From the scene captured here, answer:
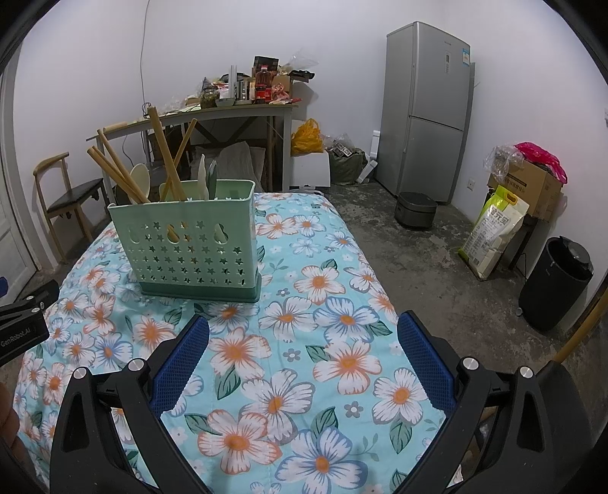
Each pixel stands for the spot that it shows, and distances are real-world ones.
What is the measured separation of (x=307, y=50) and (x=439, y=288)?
2201 millimetres

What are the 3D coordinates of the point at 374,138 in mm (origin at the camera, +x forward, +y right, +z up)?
(1941, 691, 1063)

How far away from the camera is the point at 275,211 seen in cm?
44.9

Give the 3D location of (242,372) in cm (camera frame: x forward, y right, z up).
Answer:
(20.7, -5.9, -12.2)

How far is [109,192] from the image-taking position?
1020mm

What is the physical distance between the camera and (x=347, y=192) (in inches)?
76.00

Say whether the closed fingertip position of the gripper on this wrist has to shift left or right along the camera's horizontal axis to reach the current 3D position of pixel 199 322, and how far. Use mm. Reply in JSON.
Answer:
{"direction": "left", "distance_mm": 46}

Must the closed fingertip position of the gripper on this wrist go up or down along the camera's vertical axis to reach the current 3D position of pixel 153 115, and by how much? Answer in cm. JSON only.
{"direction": "up", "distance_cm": 14.1}

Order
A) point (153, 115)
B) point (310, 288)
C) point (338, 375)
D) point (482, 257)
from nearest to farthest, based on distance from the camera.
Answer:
point (153, 115) < point (338, 375) < point (310, 288) < point (482, 257)

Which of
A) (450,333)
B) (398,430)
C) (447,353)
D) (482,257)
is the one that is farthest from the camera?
(482,257)

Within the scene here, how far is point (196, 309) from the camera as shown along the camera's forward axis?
268 millimetres

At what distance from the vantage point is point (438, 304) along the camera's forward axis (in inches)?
37.02

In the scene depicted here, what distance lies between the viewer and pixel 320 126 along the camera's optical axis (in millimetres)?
2025

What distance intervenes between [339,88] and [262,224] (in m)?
2.090

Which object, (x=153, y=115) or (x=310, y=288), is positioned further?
(x=310, y=288)

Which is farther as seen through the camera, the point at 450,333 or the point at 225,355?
the point at 450,333

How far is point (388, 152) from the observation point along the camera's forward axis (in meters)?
1.896

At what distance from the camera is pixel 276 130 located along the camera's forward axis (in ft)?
5.843

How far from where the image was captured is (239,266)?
26.3cm

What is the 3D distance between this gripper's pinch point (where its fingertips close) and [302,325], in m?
0.138

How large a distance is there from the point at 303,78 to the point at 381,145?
0.977 metres

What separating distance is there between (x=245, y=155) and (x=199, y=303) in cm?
143.0

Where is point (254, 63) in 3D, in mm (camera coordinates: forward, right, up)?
(1399, -370, 1506)

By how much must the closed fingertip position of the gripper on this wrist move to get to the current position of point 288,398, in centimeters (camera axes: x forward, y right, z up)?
(5.8, -1.3, -10.2)

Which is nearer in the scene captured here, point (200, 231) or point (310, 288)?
point (200, 231)

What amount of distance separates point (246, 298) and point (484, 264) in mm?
1311

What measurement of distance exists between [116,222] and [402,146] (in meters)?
1.984
